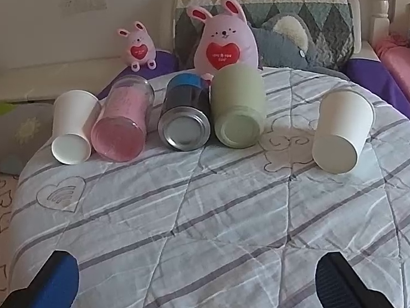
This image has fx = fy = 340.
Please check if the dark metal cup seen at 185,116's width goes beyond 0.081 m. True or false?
false
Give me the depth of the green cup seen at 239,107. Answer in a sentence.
The green cup seen at 239,107 is at a depth of 0.385 m.
